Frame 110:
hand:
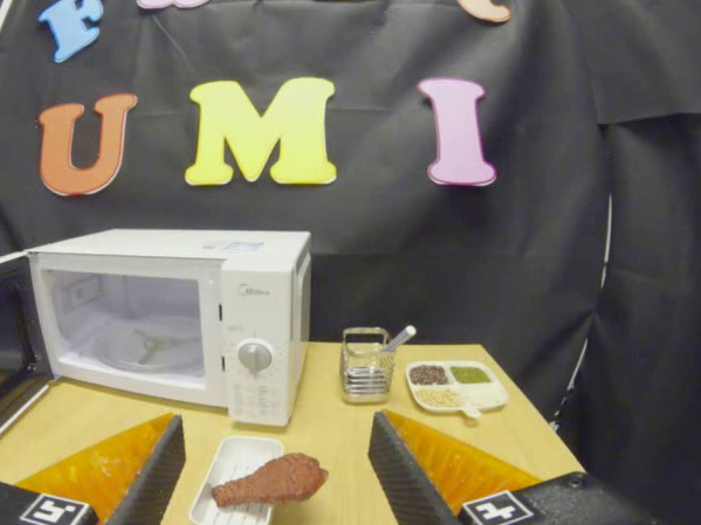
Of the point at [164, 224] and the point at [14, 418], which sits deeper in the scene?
My answer is the point at [164, 224].
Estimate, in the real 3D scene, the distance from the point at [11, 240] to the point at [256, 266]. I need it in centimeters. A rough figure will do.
I'd say 80 centimeters.
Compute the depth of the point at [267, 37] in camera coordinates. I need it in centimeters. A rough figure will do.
Looks like 75 centimeters.
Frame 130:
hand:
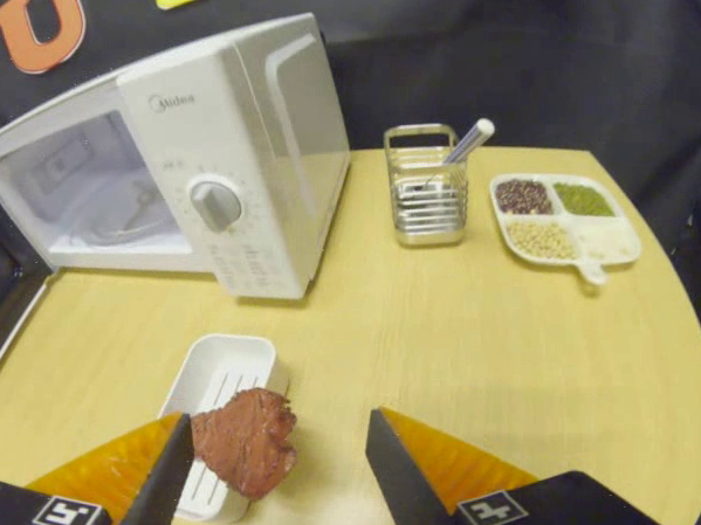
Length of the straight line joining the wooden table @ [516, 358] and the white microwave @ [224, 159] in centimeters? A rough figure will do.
Just about 25 centimeters.
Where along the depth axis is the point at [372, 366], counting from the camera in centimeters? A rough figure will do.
Close to 26 centimeters.
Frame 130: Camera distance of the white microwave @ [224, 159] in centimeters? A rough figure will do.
The depth is 21 centimeters.
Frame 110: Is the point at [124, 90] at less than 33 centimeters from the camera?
No
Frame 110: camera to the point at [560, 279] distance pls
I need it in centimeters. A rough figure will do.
84 centimeters or so.
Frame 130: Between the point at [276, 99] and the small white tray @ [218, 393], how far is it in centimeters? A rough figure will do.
Estimated: 24 centimeters.
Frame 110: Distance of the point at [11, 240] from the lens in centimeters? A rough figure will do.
Roughly 67 centimeters from the viewpoint.
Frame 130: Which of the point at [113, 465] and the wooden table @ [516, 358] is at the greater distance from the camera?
I think the wooden table @ [516, 358].
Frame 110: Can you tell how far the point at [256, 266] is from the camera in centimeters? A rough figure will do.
I'd say 39 centimeters.
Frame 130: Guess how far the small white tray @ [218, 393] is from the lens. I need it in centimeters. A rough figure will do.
24 centimeters from the camera.
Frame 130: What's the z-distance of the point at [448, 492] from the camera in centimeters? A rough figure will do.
Roughly 8 centimeters.
